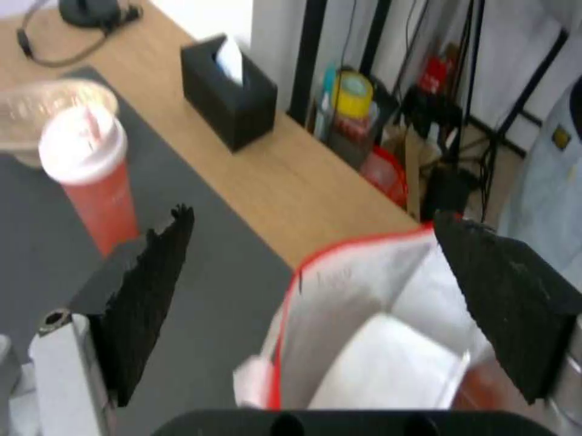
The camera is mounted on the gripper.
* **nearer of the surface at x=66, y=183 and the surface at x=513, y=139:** the surface at x=66, y=183
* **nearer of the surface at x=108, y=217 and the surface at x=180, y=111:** the surface at x=108, y=217
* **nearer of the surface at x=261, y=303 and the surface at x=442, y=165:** the surface at x=261, y=303
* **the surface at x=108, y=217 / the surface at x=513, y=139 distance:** 277cm
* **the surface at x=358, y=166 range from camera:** 97cm
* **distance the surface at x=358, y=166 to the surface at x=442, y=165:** 126cm
